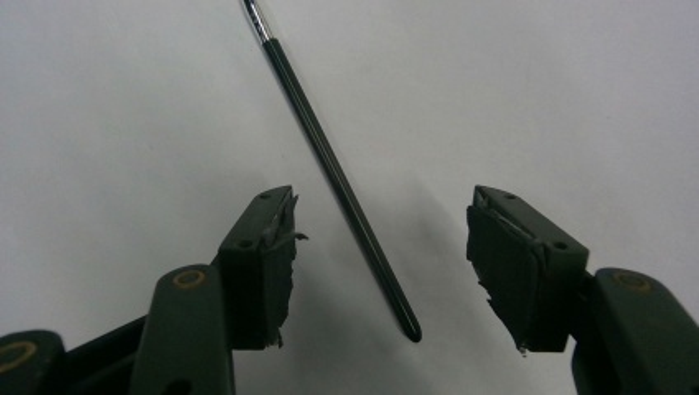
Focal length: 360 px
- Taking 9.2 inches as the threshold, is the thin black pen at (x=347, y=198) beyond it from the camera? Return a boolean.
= false
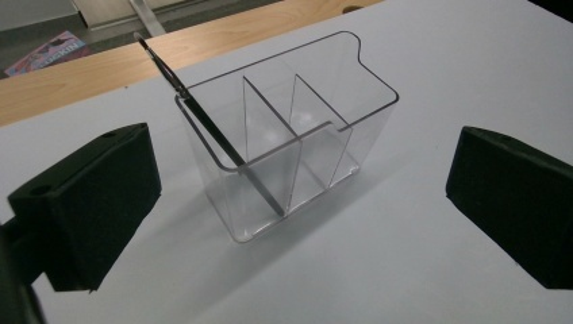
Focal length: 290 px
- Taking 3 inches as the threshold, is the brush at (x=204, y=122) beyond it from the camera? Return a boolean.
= true
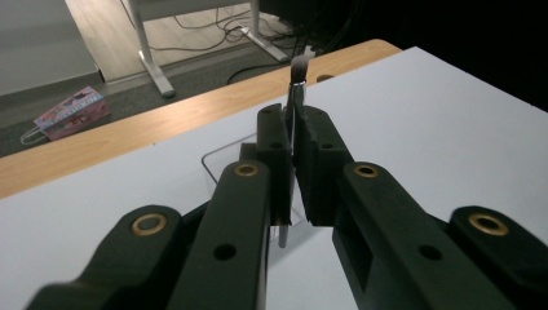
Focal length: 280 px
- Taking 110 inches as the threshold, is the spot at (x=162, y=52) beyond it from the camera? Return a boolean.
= false
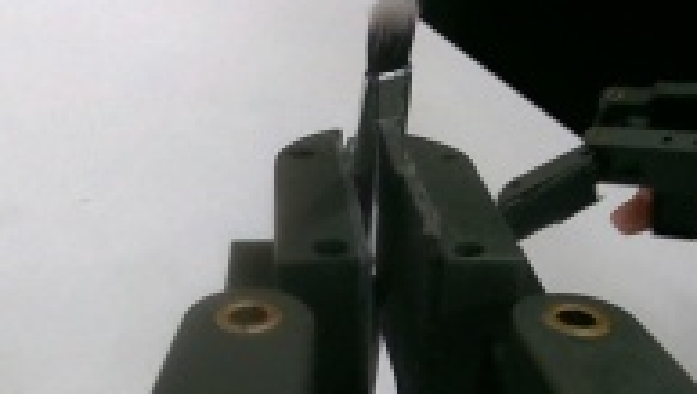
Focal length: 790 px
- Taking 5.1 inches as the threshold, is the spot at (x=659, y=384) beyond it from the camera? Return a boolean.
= false
